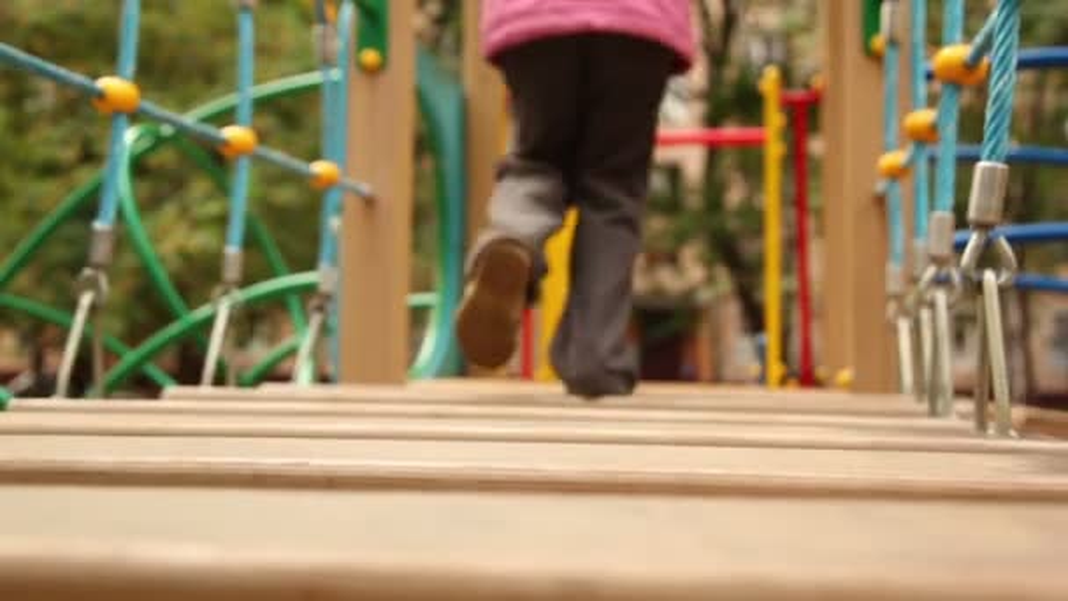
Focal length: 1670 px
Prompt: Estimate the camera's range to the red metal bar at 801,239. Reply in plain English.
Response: Looks like 3.40 m.

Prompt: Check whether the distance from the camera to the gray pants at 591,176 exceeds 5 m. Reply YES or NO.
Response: NO.

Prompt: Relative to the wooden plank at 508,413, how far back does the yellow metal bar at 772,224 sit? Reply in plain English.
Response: Roughly 1.59 m.

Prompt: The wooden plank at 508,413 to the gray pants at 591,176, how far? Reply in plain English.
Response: About 0.47 m apart.

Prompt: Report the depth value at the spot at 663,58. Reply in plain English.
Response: 2.10 m or so.

